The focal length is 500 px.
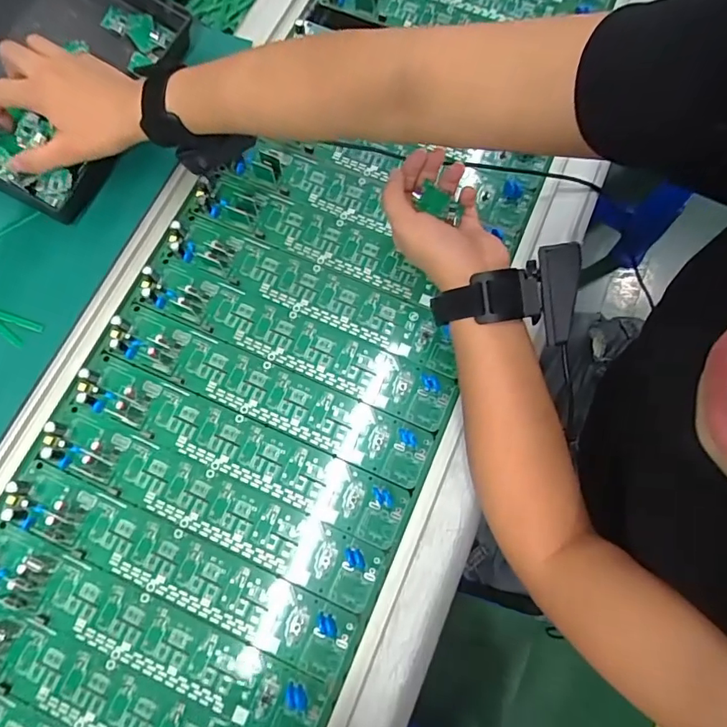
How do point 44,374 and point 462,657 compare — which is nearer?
point 44,374

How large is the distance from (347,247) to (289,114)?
126 mm

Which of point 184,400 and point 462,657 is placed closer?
point 184,400

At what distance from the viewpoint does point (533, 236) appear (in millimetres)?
457

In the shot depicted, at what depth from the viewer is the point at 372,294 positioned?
430 mm

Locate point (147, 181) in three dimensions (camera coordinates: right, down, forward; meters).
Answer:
(-0.186, -0.157, 0.432)

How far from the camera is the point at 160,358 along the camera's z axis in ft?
1.35

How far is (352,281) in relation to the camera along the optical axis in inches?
17.06

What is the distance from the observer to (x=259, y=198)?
1.488ft

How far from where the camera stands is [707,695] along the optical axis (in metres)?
0.21

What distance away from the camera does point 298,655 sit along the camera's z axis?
355 millimetres

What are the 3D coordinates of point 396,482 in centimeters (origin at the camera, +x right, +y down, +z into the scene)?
(2.5, 9.2, 38.9)

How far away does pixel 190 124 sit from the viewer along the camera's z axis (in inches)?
14.55

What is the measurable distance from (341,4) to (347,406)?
1.370 ft

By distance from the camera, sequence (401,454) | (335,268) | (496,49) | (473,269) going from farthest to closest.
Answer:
1. (335,268)
2. (401,454)
3. (473,269)
4. (496,49)

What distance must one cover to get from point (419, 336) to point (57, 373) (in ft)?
0.97

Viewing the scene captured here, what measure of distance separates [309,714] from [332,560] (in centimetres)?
10.0

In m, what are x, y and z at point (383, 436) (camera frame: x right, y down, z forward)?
(0.016, 0.058, 0.398)

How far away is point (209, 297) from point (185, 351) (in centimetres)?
5.1

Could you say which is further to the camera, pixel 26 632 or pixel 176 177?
pixel 176 177

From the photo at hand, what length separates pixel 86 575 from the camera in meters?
0.37

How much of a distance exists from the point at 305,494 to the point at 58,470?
19.1 cm

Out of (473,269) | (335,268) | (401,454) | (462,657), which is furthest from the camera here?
(462,657)
